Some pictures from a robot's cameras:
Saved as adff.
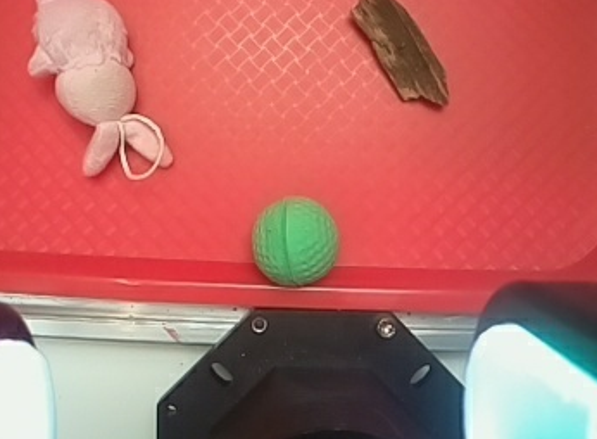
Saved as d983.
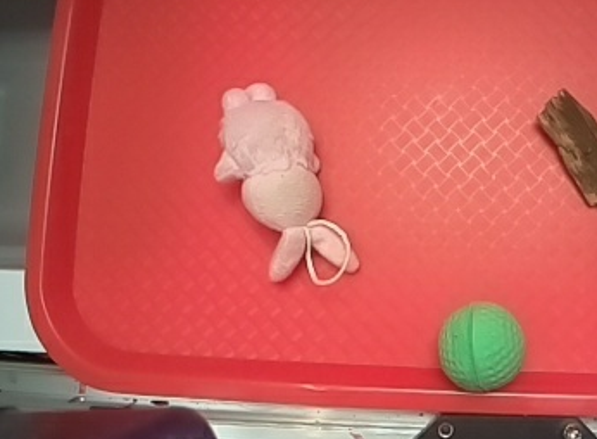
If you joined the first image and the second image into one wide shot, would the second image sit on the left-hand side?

yes

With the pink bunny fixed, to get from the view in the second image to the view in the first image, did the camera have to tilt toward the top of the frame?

no

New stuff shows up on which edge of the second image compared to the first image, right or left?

left

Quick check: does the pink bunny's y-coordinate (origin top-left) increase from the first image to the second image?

yes

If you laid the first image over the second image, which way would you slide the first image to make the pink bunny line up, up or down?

down

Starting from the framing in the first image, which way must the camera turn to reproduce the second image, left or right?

left

